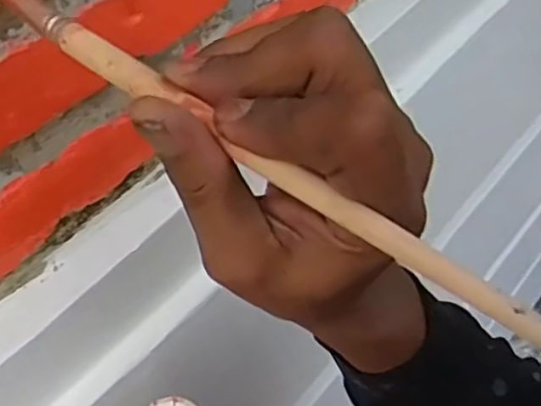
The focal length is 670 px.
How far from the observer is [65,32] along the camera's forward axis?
0.226 m

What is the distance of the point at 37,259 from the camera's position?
337mm

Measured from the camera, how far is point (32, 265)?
1.097 ft

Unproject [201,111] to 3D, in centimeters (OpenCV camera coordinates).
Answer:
(-2.2, -2.8, 21.1)

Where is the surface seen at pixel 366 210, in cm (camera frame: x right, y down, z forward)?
(2.7, 0.3, 19.4)

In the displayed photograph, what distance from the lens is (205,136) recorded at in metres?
0.203

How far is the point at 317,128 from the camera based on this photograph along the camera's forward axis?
0.596 feet

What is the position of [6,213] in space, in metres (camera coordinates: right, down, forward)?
(-0.122, 0.005, 0.304)

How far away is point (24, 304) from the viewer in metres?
0.330

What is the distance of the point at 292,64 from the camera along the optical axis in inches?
8.02

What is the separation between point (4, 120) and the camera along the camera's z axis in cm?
28.9

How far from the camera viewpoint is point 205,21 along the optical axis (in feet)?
1.192
